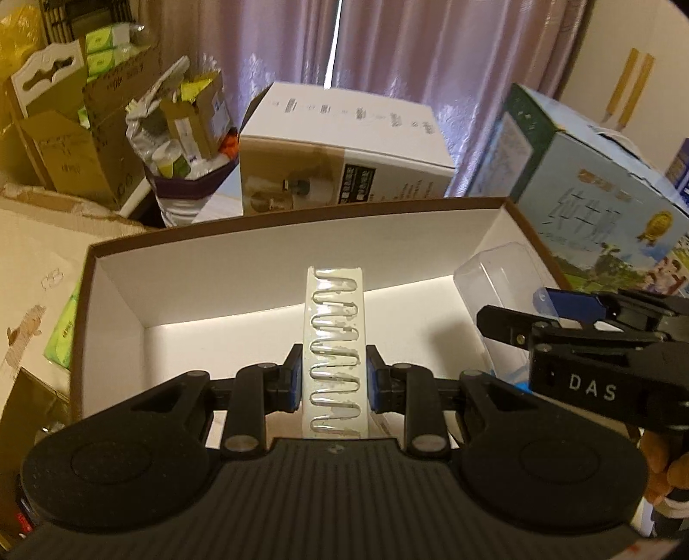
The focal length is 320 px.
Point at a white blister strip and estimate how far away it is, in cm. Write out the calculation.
Location: (333, 386)
Edge pixels: (302, 353), (365, 353)
Apparent size = 365 - 302 = 63 px
Real size ≈ 2.6 cm
Distance = focal length × real size / apparent size = 320 × 2.6 / 63 = 13.2 cm
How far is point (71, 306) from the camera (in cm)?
43.5
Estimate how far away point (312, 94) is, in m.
0.292
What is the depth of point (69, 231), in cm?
65.1
